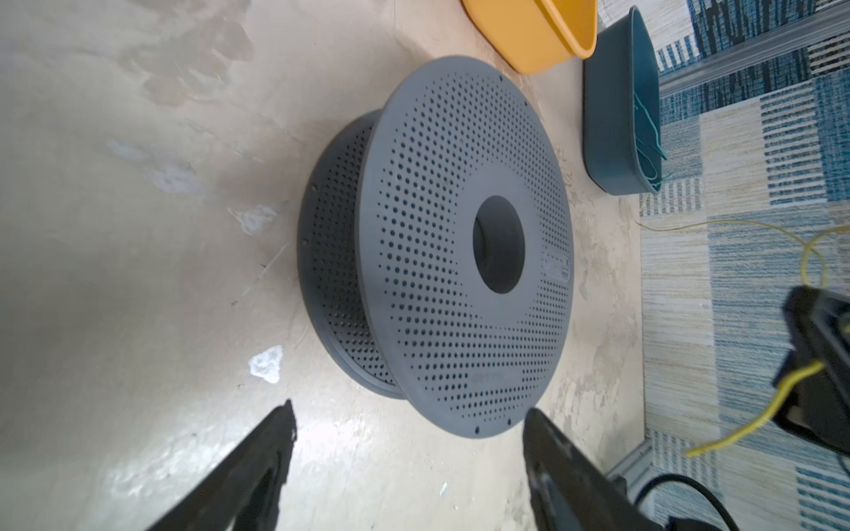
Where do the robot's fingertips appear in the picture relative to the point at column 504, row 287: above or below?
below
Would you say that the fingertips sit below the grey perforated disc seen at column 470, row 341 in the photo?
yes
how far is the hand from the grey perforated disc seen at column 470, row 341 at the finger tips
about 6.9cm
